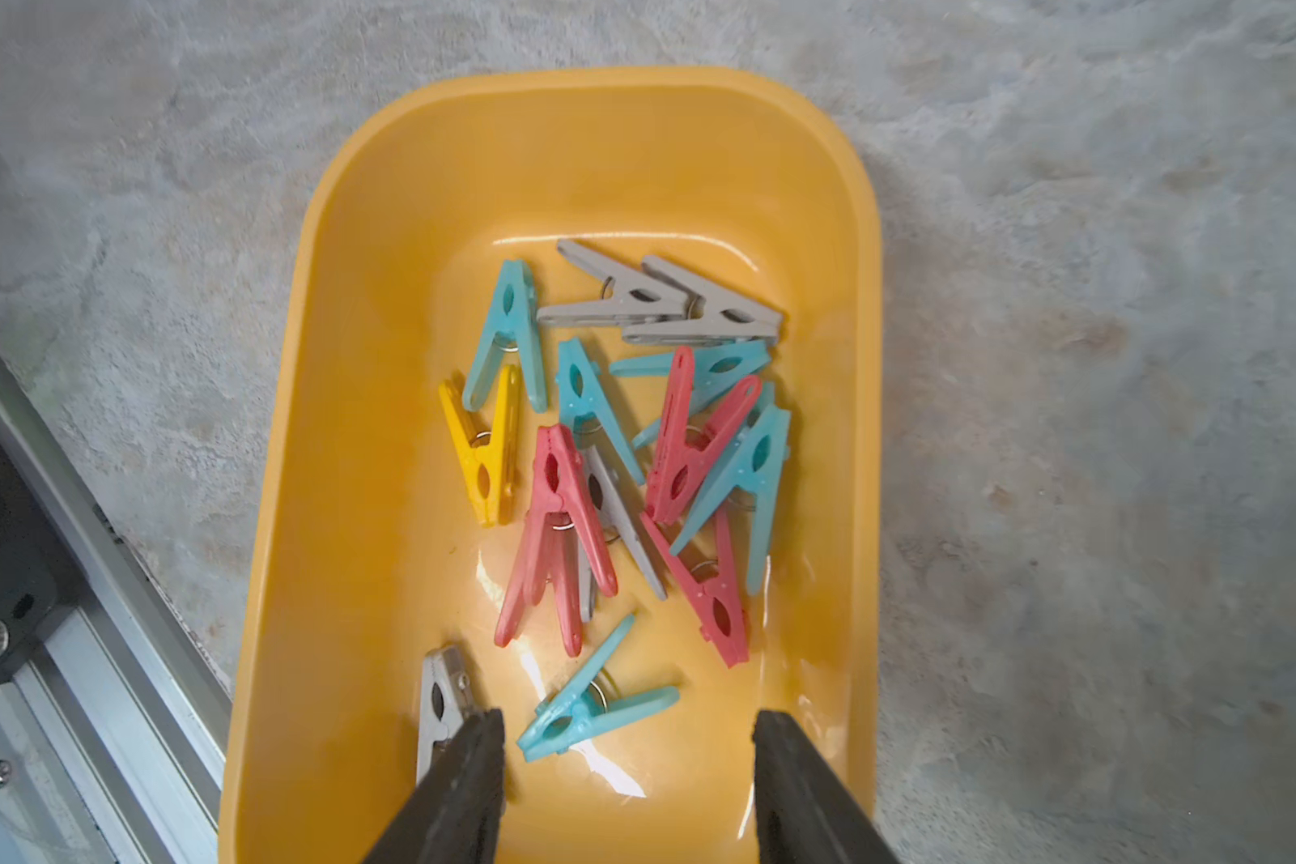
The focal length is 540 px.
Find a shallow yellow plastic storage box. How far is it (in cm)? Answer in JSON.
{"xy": [690, 166], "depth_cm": 17.9}
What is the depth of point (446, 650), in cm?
19.7
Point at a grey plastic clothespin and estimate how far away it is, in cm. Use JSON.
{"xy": [642, 301], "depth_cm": 19.8}
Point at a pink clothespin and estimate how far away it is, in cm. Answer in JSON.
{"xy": [679, 470], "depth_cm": 18.4}
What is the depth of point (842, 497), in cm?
14.1
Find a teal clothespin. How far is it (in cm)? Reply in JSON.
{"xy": [512, 311], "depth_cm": 20.3}
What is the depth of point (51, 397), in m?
0.25
